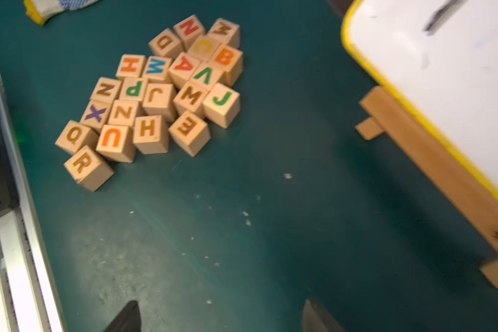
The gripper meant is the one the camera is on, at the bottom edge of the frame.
**Question:** To line the hand up with the whiteboard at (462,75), how far left or right, and how far up or down in cm?
**Answer:** That's 18.9 centimetres to the right and 7.1 centimetres up.

**Question:** Would you say the wooden stand at (493,228) is left or right of the gripper?
**Answer:** Confirmed: right.

**Question:** what's the forward distance to the whiteboard from the fingertips along the tool axis
(Unit: cm)
**Answer:** It's 14.8 centimetres.

**Question:** If we only count the gripper's forward direction, how far is the wooden stand at (493,228) from the fingertips in cm?
**Answer:** About 9.4 centimetres along the axis.

